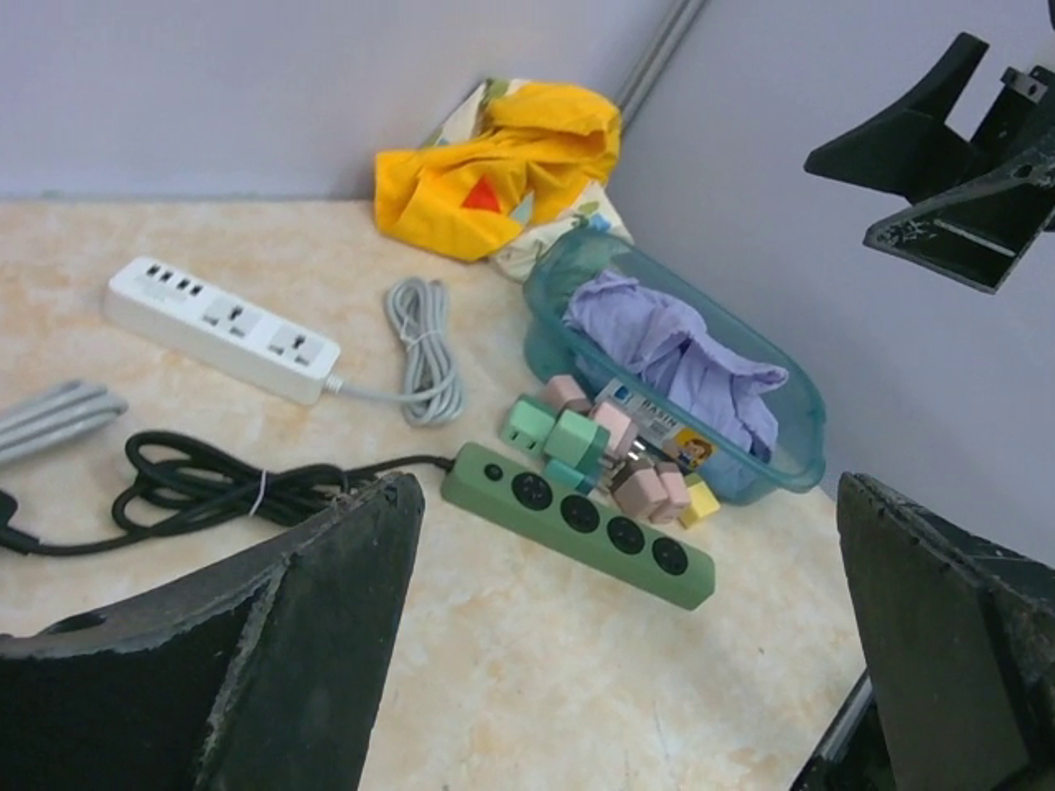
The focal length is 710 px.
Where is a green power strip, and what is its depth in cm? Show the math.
Location: (490, 486)
Opposite edges: (454, 469), (715, 589)
Span in pixels = √((715 − 454)² + (589 − 469)²) = 287 px
True span ≈ 24.7 cm
Depth = focal length × true span ÷ span in pixels = 710 × 24.7 ÷ 287 = 61.1 cm
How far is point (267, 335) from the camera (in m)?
0.541
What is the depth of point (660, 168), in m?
1.011
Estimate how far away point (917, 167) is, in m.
0.453
